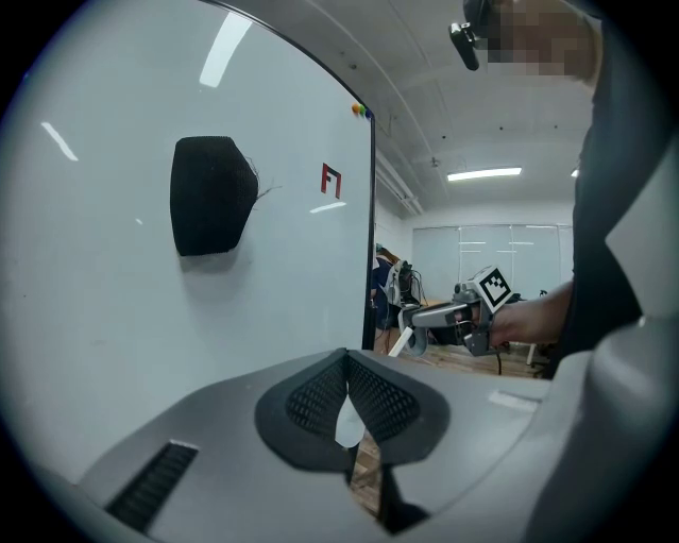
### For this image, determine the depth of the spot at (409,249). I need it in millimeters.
3793mm

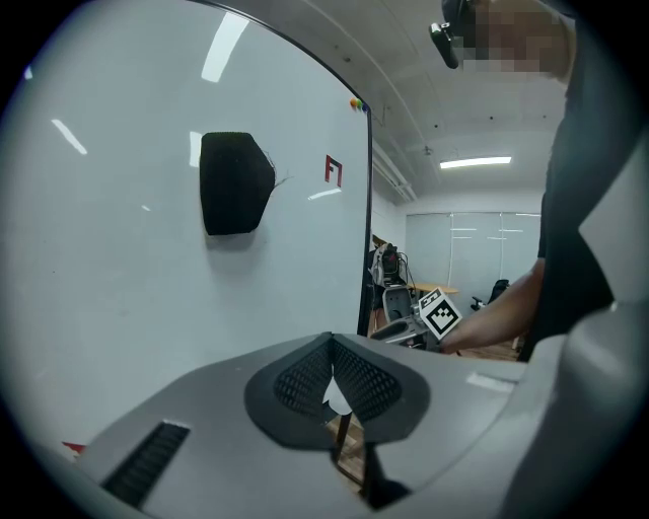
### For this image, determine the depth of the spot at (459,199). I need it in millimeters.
2769mm

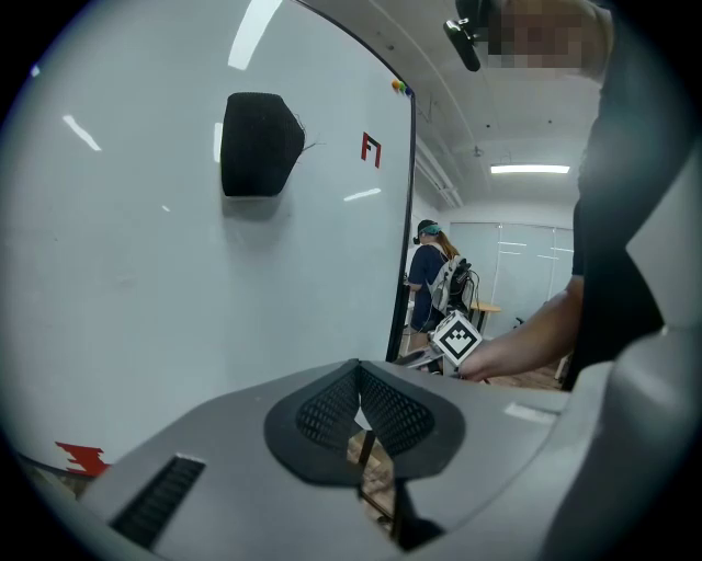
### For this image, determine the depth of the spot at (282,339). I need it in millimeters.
203mm

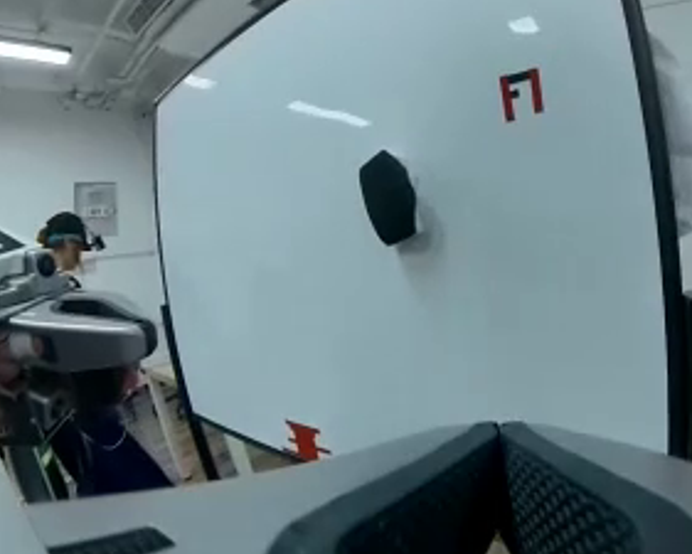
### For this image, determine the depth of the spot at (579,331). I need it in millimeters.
349mm

